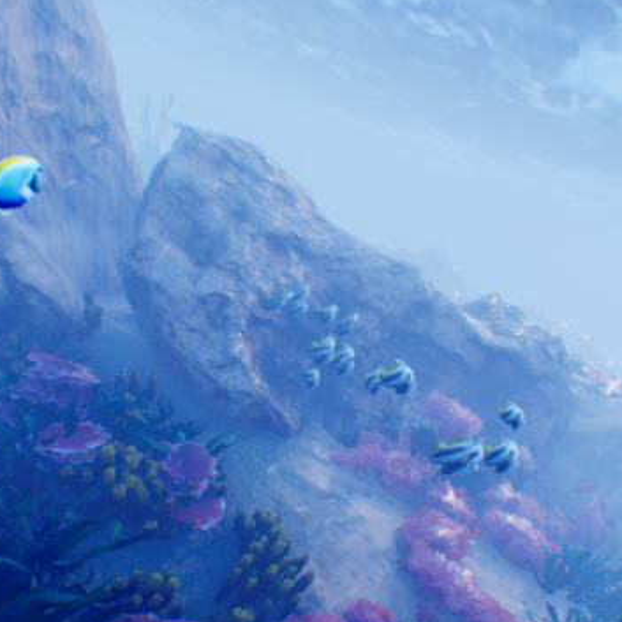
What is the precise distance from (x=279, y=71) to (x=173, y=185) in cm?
3722

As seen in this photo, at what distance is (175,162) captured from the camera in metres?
12.5

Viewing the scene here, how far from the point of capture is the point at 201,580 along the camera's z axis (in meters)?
6.69

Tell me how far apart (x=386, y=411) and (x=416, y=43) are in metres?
20.8

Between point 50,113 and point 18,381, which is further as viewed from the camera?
point 50,113

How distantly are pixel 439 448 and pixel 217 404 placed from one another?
160 inches

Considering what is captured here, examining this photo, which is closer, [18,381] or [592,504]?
[18,381]

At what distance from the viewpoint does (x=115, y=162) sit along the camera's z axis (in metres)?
13.9

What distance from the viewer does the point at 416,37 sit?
25491mm

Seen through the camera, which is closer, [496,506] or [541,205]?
[496,506]

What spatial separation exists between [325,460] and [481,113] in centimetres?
2955

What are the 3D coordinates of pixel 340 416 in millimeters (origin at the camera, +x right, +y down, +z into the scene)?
(625, 2188, 11265)

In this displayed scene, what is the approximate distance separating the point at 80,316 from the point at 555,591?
989cm

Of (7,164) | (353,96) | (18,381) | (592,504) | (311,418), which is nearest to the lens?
(7,164)

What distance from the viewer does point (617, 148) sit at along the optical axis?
2979cm

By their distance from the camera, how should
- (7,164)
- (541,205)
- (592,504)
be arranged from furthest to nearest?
(541,205)
(592,504)
(7,164)

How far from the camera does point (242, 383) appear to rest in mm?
9928

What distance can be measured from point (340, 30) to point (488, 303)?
1884 centimetres

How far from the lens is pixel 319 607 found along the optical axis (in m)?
7.07

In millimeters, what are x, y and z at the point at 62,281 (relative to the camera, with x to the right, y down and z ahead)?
(-4279, -460, 10103)

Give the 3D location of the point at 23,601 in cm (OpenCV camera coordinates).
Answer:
(-232, 237, 449)

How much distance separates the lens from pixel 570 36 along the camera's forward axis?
1923 cm

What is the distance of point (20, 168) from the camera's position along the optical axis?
120 inches
